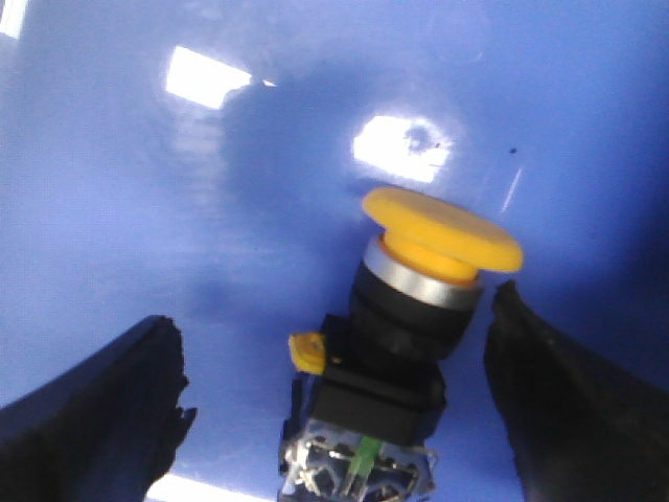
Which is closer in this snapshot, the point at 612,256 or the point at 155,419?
the point at 155,419

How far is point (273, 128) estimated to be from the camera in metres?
0.14

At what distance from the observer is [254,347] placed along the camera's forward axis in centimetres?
14.7

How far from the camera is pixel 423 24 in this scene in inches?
5.19

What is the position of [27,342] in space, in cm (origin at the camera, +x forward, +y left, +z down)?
(14.4, 8.6, 3.2)

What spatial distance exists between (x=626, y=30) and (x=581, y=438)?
0.349 feet

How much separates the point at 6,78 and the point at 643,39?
16.3 cm

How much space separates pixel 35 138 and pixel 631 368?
0.581 feet

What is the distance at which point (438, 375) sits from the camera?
0.13 m

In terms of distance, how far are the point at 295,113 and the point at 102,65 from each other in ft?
0.16

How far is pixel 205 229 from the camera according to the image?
0.14 m

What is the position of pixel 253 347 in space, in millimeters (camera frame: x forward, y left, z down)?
(147, 23, 34)

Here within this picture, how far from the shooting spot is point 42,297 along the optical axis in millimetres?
142

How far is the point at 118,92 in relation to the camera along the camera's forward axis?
132 mm

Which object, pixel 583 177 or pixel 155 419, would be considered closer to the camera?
pixel 155 419

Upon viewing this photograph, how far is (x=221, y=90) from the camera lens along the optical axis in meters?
0.13

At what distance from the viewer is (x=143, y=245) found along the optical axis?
5.51 inches

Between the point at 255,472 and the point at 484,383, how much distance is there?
0.07m

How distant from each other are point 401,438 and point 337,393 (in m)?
0.02

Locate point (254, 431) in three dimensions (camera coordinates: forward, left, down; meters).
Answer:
(0.152, 0.024, 0.060)

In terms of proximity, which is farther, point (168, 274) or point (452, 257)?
point (168, 274)
